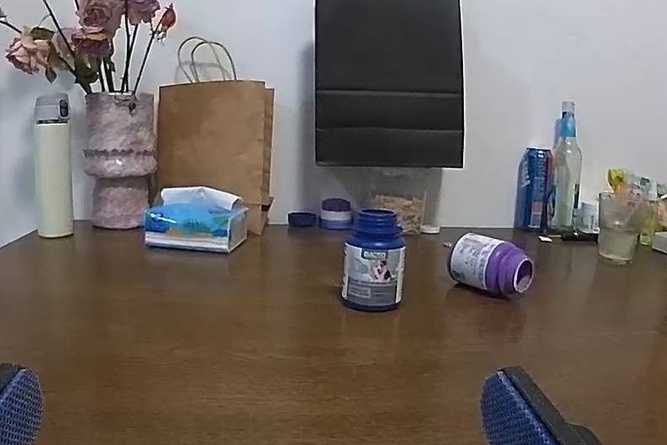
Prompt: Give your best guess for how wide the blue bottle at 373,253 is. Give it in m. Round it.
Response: Around 0.06 m.

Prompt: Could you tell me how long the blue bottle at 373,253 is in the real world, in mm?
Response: Around 102 mm.

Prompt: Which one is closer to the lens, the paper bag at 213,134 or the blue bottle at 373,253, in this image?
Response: The blue bottle.

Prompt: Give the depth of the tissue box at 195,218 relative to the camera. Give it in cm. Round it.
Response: Around 75 cm.

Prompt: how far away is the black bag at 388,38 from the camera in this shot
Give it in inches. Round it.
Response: Around 32 in.

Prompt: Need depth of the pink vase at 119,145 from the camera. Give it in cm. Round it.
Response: Around 85 cm.

